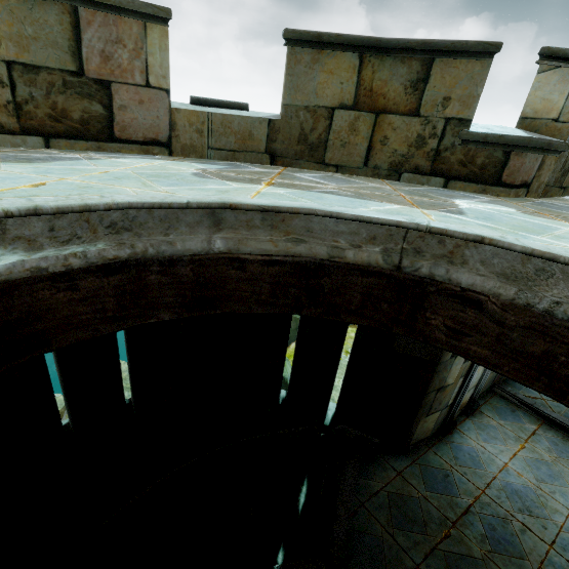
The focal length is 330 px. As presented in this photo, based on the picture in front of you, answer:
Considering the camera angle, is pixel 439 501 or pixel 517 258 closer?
pixel 517 258

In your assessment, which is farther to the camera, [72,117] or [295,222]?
[72,117]

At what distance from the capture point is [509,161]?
382 centimetres

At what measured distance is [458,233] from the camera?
1.77m

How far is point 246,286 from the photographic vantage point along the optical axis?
6.41 ft

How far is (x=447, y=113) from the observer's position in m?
3.84

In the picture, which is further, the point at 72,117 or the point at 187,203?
the point at 72,117

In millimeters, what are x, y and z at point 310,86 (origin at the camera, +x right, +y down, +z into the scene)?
(291, -2341, 3990)

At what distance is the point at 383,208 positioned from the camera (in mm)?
2454

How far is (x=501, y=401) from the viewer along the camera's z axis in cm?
752

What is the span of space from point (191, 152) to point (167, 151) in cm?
28

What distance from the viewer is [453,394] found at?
583 centimetres

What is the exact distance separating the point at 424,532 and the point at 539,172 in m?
4.98

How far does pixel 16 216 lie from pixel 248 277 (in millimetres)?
1105

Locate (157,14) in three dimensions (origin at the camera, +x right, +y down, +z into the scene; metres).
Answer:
(-1.32, -2.77, 3.41)

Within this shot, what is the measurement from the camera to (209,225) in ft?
5.84

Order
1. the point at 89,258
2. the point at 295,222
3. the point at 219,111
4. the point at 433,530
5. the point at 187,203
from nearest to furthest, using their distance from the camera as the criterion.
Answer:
1. the point at 89,258
2. the point at 187,203
3. the point at 295,222
4. the point at 219,111
5. the point at 433,530

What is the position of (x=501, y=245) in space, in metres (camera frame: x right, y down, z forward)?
(1.08, -0.19, 1.70)

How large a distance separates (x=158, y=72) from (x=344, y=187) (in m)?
2.47

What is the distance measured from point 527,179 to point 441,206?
1.94 m

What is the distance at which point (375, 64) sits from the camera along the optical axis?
12.7ft

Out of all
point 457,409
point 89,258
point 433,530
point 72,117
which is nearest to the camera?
point 89,258

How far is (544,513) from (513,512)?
0.53 m
